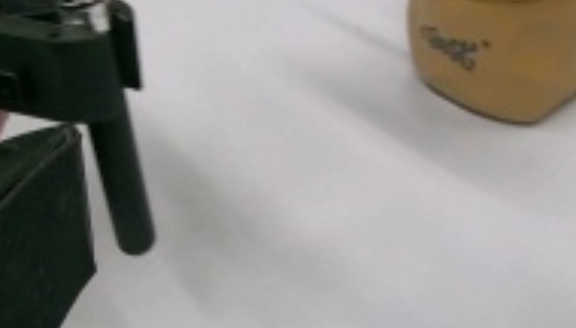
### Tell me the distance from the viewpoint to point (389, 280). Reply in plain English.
Point (389, 280) is at a depth of 220 mm.

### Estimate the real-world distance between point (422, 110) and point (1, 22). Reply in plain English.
The 3D distance between point (422, 110) and point (1, 22) comes to 182 mm.

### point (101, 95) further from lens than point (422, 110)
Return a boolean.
false

